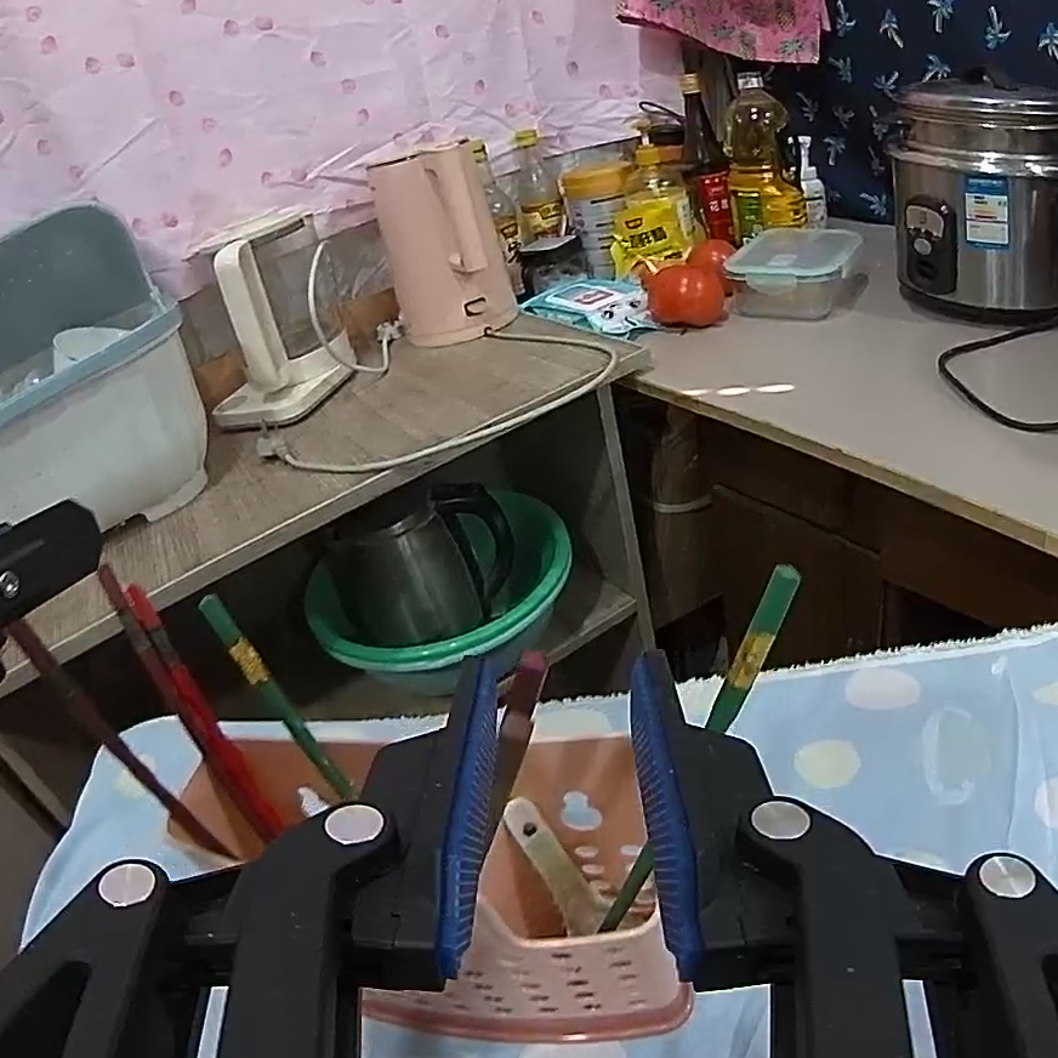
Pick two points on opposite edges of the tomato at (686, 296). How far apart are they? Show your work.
Real size: about 9.1 cm
Edge pixels: (648, 296), (724, 296)
Apparent size = 724 - 648 = 76 px
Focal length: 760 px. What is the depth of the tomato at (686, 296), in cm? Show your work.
Distance from the camera = focal length * real size / apparent size = 760 * 9.1 / 76 = 91.0 cm
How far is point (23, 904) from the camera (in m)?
0.598
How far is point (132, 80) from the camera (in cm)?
67.4
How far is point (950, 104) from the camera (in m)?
0.634
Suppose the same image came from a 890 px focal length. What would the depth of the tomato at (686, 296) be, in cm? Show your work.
Distance from the camera = focal length * real size / apparent size = 890 * 9.1 / 76 = 106.6 cm
